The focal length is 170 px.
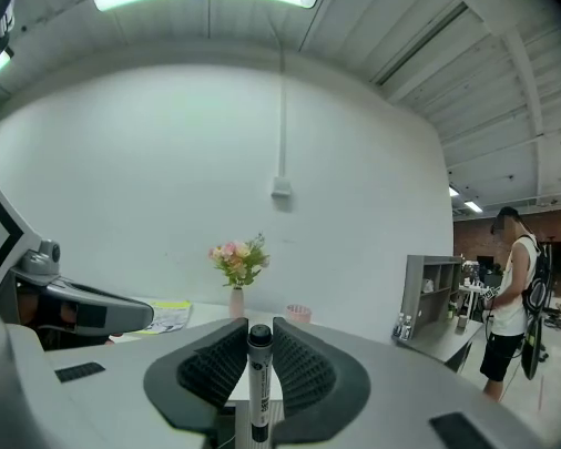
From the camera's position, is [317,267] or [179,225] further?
[317,267]

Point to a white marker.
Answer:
(257,400)

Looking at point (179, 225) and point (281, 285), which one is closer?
point (179, 225)

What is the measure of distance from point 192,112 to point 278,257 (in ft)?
3.030

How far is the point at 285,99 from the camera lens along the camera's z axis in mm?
937

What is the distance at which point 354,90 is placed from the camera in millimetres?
1160

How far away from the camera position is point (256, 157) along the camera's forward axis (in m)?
0.839

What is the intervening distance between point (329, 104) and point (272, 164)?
0.684m

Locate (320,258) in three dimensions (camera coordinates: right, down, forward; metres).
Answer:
(0.222, 0.185, 0.899)

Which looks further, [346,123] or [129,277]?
[346,123]

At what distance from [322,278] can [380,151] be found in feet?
3.388

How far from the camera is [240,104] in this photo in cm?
84.4

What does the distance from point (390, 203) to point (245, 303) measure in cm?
116.5

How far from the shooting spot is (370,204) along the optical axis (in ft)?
3.453

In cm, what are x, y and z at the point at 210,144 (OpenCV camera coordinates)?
(-35.1, -41.7, 77.3)

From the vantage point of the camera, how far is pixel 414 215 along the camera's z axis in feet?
3.987

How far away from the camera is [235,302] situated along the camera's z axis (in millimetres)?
570

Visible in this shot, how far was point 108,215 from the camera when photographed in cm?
58.3
